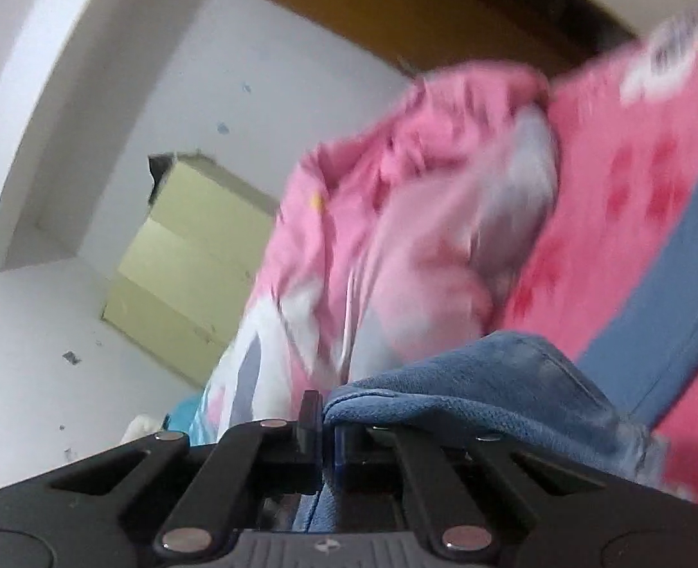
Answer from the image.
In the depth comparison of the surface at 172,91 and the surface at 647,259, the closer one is the surface at 647,259.
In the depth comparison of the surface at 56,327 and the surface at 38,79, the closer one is the surface at 38,79.
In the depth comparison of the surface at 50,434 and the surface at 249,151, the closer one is the surface at 50,434.
